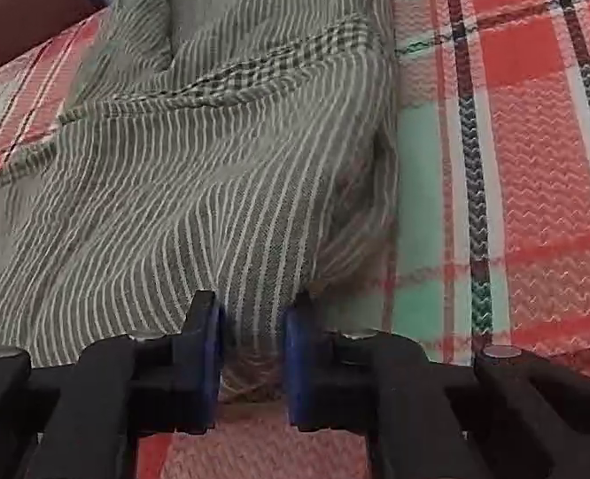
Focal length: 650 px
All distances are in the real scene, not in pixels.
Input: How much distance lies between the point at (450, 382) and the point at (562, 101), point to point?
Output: roughly 17.8 centimetres
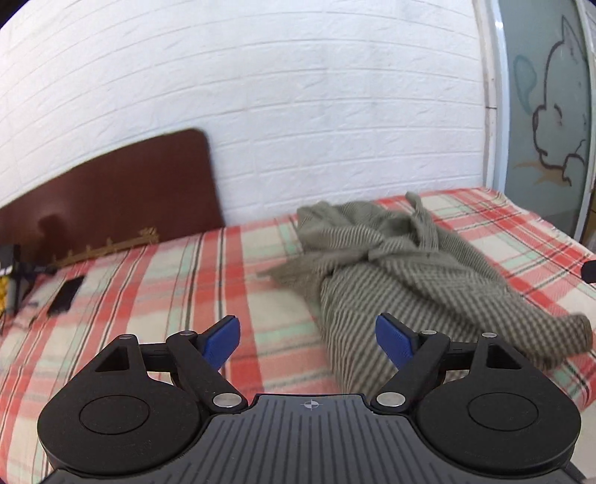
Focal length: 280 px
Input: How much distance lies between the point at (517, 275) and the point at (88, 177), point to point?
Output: roughly 90.6 centimetres
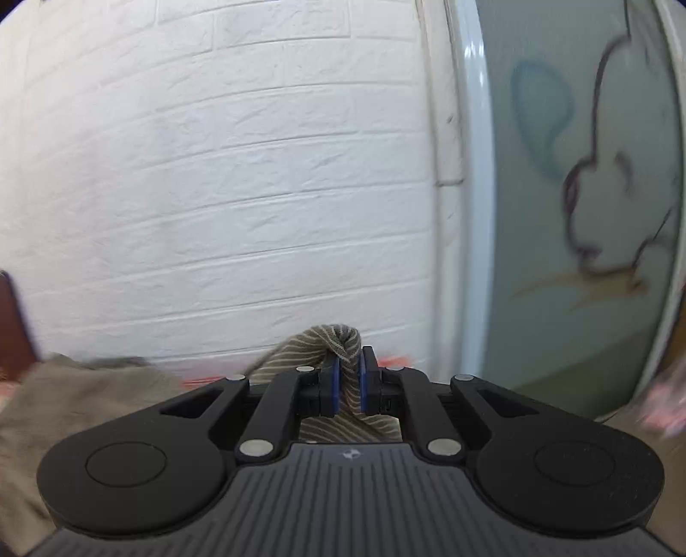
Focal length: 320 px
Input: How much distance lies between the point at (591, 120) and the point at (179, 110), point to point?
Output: roughly 67.6 centimetres
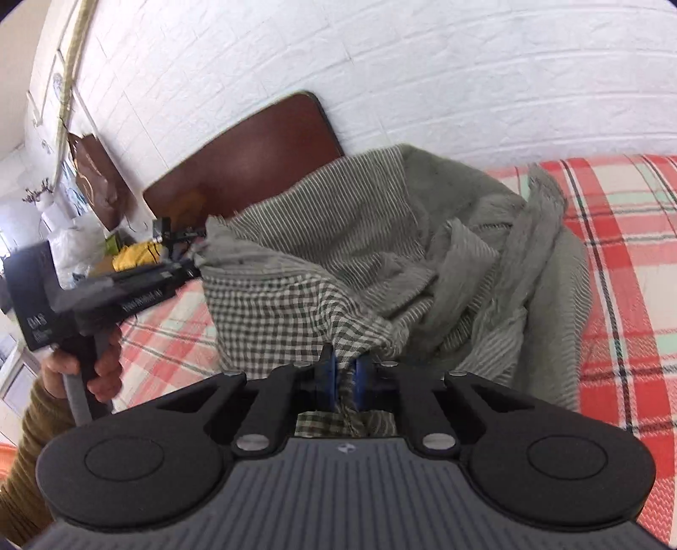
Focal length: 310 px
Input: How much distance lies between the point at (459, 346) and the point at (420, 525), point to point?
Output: roughly 22.1 centimetres
